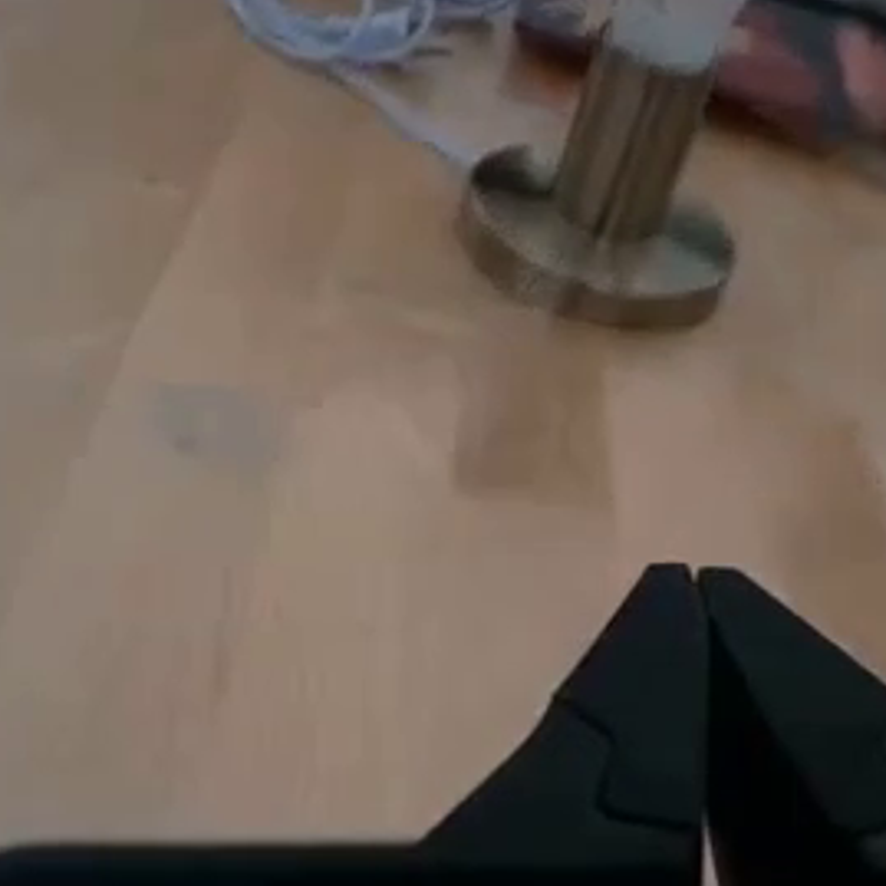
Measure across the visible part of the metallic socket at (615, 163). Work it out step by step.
Actual size ≈ 8.0 cm
Endpoints: (577, 314), (642, 62)
Size in the image = sqrt((642 - 577)^2 + (314 - 62)^2) = 260 px
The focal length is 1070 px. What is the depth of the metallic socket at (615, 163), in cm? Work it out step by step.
Distance = focal length * actual size / size in the image = 1070 * 8.0 / 260 = 32.9 cm
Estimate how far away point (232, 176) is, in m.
0.354
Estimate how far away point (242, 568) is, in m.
0.230
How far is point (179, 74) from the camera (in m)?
0.399
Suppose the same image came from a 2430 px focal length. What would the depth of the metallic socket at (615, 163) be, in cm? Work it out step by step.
Distance = focal length * actual size / size in the image = 2430 * 8.0 / 260 = 74.8 cm
